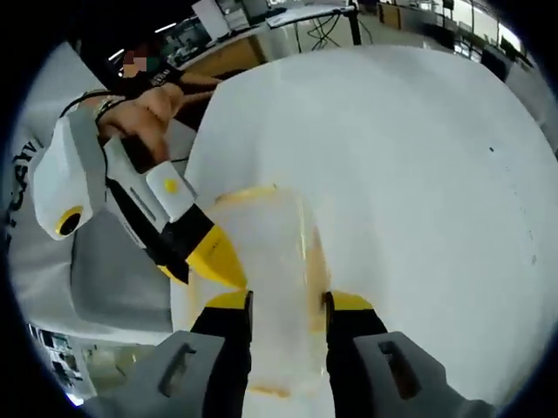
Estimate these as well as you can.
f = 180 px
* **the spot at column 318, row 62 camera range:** 14.6 inches
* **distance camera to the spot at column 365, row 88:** 11.0 inches
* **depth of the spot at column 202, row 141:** 14.0 inches
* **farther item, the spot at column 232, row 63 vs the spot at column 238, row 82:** the spot at column 232, row 63
